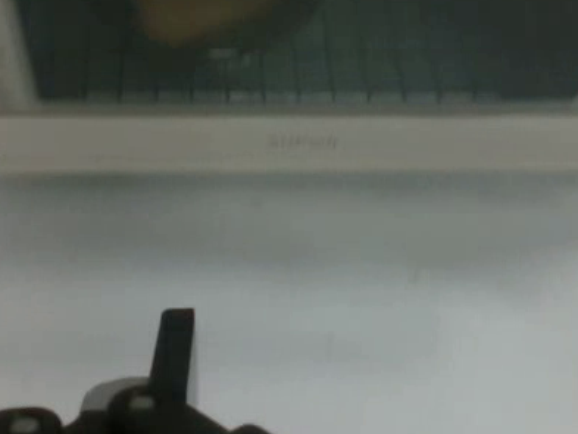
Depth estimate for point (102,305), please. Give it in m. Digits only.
0.541
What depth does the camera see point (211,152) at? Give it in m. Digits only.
0.544
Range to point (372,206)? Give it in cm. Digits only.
59.0
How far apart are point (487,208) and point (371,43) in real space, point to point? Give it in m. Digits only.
0.167
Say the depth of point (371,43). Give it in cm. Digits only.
48.6
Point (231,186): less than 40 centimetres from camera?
No
